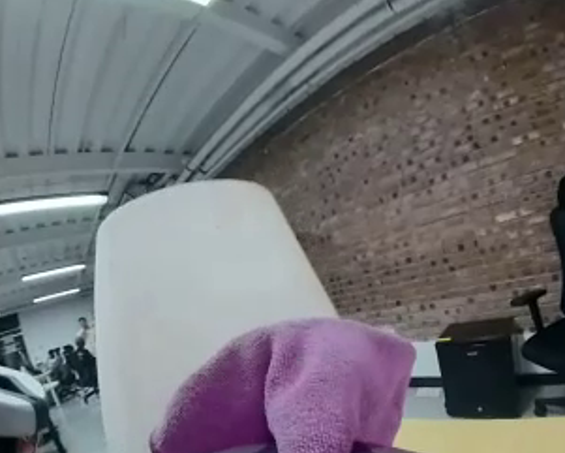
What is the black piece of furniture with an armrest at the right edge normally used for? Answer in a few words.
Sitting on

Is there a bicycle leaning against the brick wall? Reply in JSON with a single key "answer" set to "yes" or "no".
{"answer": "no"}

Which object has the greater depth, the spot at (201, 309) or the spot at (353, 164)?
spot at (353, 164)

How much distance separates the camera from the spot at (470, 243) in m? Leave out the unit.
1.57

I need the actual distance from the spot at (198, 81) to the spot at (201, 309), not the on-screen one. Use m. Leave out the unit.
2.77

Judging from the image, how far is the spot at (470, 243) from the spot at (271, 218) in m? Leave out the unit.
1.82

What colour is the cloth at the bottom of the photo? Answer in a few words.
Purple

